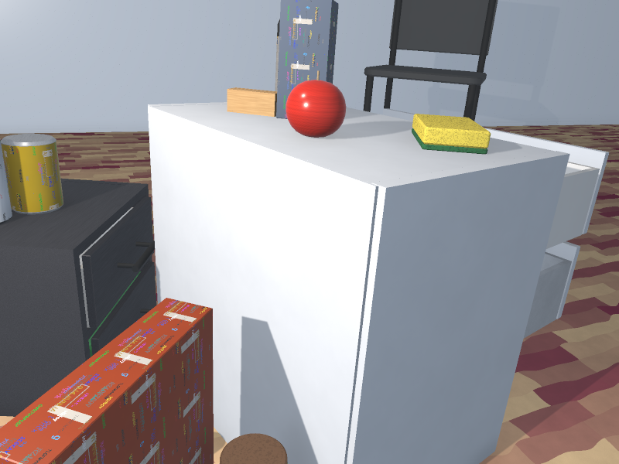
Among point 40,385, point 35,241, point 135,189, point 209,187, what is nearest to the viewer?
point 209,187

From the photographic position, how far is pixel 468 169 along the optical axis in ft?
1.579

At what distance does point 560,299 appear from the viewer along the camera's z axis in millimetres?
794

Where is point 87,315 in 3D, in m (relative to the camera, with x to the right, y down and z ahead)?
(-0.317, 0.118, 0.721)

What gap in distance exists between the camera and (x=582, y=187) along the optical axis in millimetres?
708

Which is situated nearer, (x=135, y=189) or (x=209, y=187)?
(x=209, y=187)

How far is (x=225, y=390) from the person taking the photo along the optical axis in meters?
0.706

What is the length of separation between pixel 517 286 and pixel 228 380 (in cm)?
39.6

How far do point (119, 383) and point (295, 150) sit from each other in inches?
10.65

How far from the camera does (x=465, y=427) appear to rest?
2.150ft

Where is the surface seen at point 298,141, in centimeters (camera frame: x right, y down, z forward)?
(-1.2, -9.9, 55.8)

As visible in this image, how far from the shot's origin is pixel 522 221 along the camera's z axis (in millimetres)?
571

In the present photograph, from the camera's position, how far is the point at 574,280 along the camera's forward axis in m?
1.339

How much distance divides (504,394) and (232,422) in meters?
0.380

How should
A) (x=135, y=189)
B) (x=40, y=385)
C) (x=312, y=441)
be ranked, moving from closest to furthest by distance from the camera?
(x=312, y=441) < (x=40, y=385) < (x=135, y=189)

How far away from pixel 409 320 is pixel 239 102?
40.8cm

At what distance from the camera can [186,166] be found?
67.5 cm

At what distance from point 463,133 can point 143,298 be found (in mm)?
649

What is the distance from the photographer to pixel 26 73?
2.515 meters

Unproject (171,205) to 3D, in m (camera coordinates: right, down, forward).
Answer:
(-0.201, -0.039, 0.736)

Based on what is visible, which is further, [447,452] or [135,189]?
[135,189]

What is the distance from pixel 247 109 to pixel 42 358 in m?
0.459

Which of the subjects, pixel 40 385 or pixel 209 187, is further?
pixel 40 385
